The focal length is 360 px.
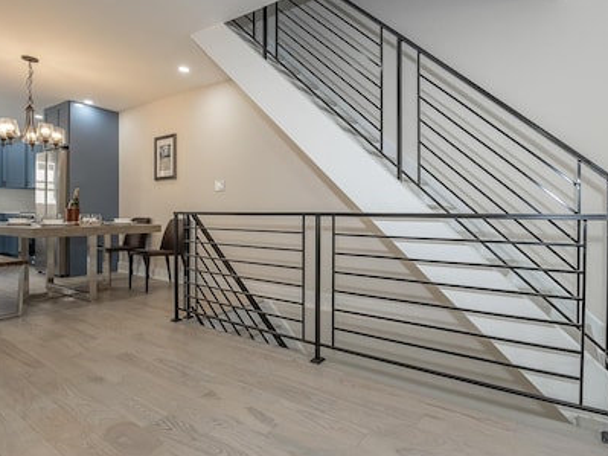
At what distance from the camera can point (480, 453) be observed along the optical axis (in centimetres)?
126

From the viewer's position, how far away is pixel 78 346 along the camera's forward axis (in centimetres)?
268

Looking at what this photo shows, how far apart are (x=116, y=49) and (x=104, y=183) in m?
2.63

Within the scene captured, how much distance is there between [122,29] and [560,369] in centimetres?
410

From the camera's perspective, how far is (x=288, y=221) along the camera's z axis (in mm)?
3905

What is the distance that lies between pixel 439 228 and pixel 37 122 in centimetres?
692

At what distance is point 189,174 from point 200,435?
12.7ft

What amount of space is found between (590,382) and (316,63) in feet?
11.0

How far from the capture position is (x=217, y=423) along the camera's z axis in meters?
1.63

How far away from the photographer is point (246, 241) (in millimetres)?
4372

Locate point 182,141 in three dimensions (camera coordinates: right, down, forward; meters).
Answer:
(-1.49, -1.15, 5.06)

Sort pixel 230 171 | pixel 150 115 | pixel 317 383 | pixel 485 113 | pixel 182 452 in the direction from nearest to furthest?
pixel 182 452
pixel 317 383
pixel 485 113
pixel 230 171
pixel 150 115

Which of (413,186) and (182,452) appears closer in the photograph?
(182,452)

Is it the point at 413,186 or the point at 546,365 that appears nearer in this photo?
the point at 546,365

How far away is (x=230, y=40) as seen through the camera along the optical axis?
3.08 m

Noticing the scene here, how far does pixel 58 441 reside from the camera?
1608mm

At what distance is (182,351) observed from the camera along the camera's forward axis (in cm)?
248

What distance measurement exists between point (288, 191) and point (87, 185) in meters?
3.44

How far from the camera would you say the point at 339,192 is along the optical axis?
11.3 feet

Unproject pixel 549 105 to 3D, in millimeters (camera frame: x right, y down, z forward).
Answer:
(1716, -854, 2191)

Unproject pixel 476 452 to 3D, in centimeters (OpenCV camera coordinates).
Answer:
(66, 85, 127)

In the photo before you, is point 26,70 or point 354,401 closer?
point 354,401

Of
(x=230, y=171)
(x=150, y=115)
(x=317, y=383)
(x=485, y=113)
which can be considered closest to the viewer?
(x=317, y=383)
